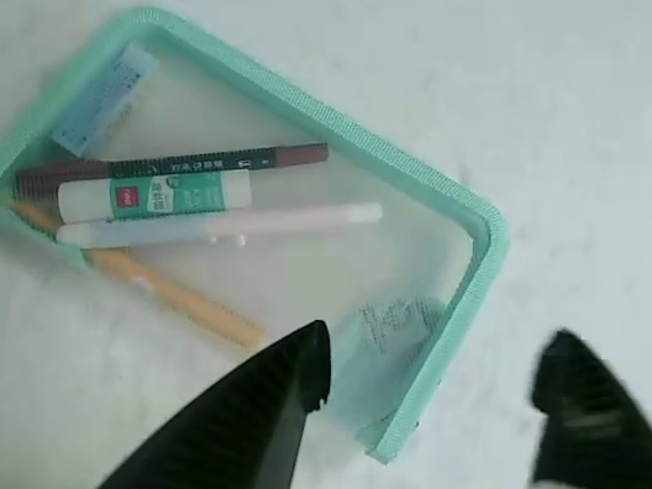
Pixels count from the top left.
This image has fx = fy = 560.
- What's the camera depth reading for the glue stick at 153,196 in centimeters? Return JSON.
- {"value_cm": 28.2}
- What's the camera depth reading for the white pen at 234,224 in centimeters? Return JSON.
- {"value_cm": 28.8}
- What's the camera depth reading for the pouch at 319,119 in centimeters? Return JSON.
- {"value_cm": 30.4}
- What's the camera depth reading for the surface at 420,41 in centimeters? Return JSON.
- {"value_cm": 34.8}
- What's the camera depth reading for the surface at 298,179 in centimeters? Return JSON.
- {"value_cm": 31.3}
